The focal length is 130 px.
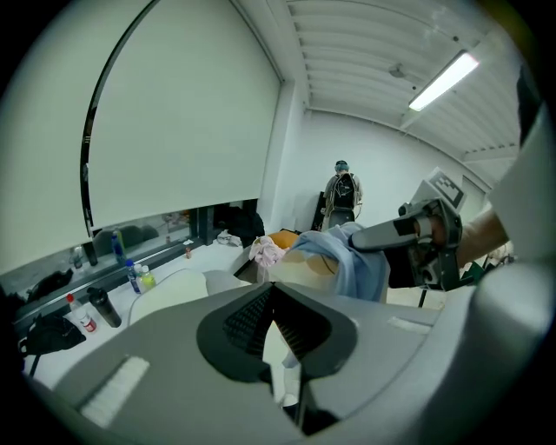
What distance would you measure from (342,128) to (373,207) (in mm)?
1756

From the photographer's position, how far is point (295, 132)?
1.977 m

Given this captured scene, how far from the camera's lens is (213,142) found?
815mm

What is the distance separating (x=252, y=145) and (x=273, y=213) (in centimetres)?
96.4

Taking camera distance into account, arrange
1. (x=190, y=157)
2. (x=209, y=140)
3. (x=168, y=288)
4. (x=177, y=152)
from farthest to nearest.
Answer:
(x=209, y=140), (x=190, y=157), (x=177, y=152), (x=168, y=288)

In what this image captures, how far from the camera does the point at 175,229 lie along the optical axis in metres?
1.332

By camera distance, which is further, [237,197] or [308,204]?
[308,204]

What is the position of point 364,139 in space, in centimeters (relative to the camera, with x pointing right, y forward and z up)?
(176.4, 212.9, 169.5)

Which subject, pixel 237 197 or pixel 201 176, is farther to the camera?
pixel 237 197

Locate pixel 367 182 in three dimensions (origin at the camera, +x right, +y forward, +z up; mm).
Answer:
(1816, 2318, 807)

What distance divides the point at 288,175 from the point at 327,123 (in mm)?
1470

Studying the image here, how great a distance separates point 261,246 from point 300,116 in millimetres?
2359

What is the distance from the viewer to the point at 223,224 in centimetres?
147.2

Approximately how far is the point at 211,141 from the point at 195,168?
0.790 ft

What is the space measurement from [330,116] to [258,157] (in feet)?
6.756

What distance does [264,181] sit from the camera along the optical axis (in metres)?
1.792

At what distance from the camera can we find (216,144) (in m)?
0.852

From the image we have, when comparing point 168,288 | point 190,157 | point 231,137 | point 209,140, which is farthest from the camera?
point 231,137

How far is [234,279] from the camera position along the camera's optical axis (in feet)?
2.620

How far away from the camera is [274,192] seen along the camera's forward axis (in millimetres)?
1801

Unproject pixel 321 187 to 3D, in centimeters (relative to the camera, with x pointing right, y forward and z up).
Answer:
(90.1, 256.5, 72.2)

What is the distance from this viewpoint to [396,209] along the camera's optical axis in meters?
2.238
